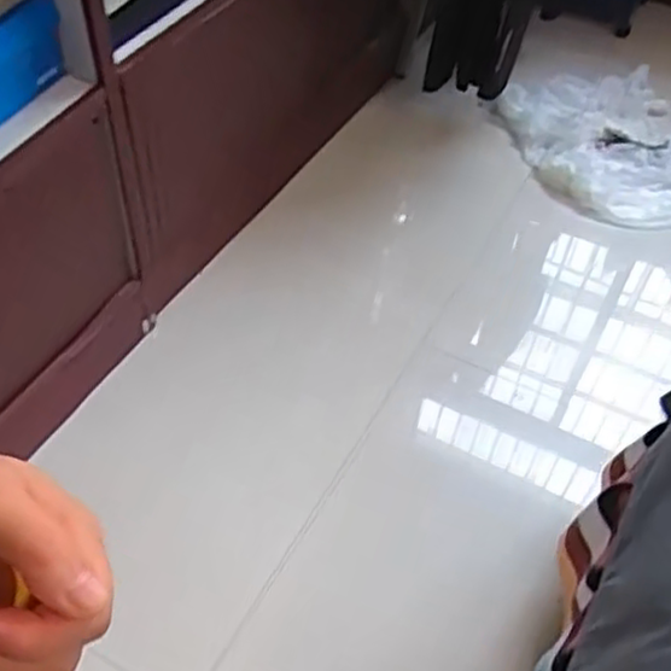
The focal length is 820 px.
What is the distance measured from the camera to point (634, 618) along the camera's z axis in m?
0.848

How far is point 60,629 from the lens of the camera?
10.40 inches

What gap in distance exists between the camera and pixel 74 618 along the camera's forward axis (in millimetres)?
264

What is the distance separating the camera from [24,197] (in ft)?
3.736

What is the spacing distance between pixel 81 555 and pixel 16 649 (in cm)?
3.7

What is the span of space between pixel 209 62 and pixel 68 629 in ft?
4.599

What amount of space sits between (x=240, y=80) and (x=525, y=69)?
90.6cm

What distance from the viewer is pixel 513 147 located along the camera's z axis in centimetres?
197.5

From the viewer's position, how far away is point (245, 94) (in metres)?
1.609

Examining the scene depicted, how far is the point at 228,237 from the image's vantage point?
1.696m

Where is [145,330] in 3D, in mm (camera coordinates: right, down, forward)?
(-361, -8, 1543)

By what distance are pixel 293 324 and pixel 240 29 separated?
71.2 cm

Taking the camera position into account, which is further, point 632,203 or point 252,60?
point 632,203

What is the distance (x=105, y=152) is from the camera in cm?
124.4

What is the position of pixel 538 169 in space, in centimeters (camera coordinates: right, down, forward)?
(45.8, -37.1, 193.0)

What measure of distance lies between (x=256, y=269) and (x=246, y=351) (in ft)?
0.601

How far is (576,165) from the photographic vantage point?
1.942 metres

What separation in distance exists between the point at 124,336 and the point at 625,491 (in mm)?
880

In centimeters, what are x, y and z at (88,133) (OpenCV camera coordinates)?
(-36.1, -29.2, 120.6)
